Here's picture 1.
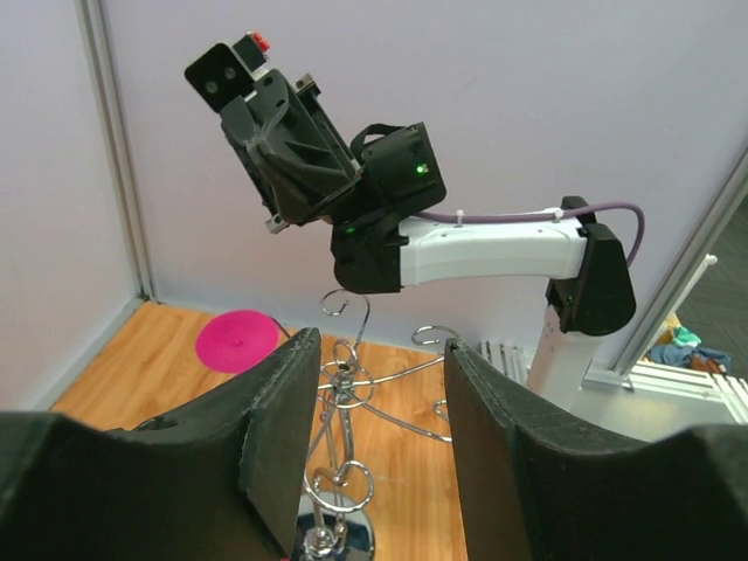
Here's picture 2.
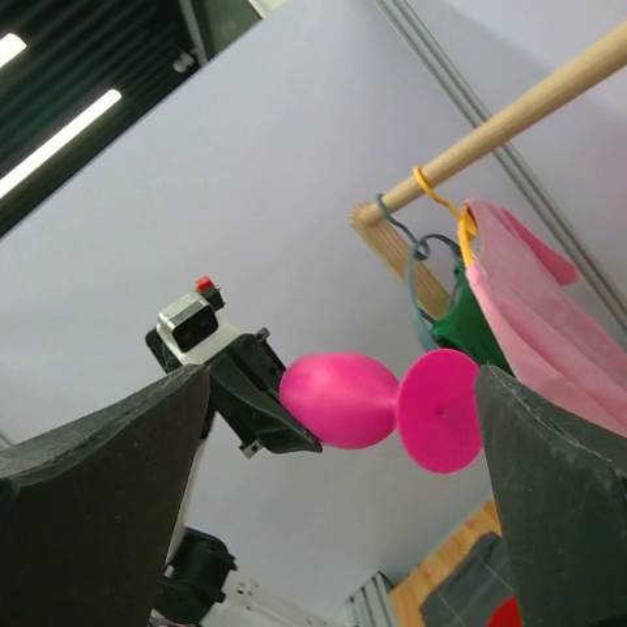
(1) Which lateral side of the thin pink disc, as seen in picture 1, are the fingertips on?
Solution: right
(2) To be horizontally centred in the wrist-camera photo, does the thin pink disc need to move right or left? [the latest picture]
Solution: left
